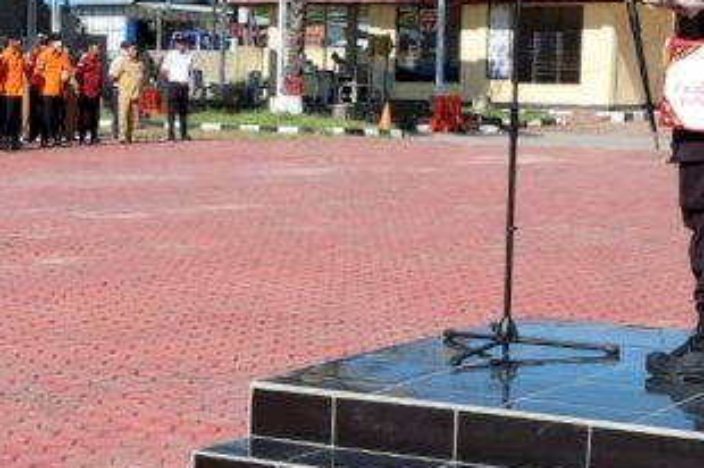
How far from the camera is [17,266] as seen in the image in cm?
1304

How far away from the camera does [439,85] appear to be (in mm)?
39498

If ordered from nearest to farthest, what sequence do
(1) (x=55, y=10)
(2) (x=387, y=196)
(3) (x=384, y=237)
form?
(3) (x=384, y=237)
(2) (x=387, y=196)
(1) (x=55, y=10)

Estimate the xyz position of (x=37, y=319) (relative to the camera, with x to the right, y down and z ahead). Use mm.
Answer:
(-1862, 505, 10593)

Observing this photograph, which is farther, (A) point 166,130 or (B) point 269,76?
(B) point 269,76

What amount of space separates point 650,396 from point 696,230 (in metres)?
0.62

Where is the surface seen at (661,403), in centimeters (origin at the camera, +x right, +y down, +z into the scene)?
(100, 55, 597)

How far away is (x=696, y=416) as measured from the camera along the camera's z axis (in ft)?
18.8

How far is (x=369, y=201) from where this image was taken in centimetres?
1978

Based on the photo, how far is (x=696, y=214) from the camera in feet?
20.4

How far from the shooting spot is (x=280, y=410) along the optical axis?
6166 millimetres

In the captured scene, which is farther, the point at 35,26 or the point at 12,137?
the point at 35,26

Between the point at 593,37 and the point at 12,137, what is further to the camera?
the point at 593,37

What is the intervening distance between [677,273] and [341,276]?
253 centimetres

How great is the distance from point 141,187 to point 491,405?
15282mm

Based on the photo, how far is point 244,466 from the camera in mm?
5862

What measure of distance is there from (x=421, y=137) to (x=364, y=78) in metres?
12.6

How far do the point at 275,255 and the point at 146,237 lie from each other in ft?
5.02

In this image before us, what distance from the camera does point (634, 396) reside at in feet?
20.1

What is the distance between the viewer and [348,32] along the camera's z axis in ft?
155

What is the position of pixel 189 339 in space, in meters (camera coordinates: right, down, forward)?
(-0.90, 0.59, 9.99)

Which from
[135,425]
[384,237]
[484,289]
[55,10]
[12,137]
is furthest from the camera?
[55,10]

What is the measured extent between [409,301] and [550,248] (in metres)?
3.72
